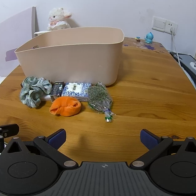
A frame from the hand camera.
Q1. If you measured from the camera, would the orange cloth at pixel [66, 108] or the grey stand at pixel [195, 67] be closer?
(A) the orange cloth
(B) the grey stand
A1. A

Q2. Which is closer: the blue figurine at pixel [149, 37], the blue-and-white box at pixel [76, 91]?
(A) the blue figurine
(B) the blue-and-white box
A2. B

Q3. I want to know how far the grey stand at pixel [195, 67] is from the blue-and-white box at pixel [76, 91].
(A) 22.1cm
(B) 38.8cm
(C) 67.9cm
(D) 118.9cm
A3. C

